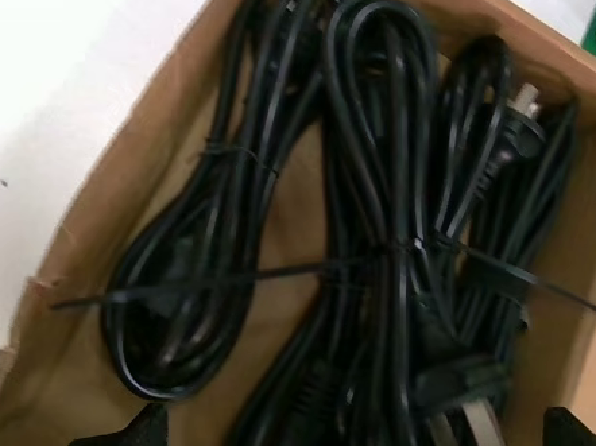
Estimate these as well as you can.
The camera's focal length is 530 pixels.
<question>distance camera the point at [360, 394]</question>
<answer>Roughly 20.5 centimeters from the viewpoint.</answer>
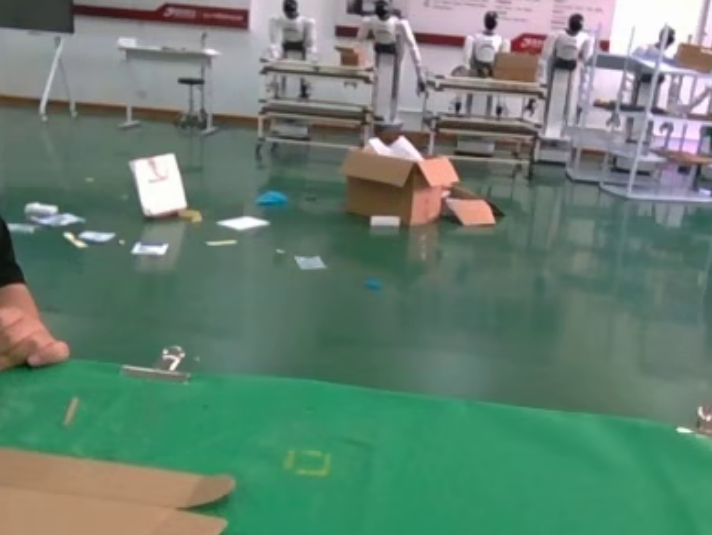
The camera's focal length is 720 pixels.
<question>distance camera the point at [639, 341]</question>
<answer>Roughly 294.7 centimeters from the viewpoint.</answer>
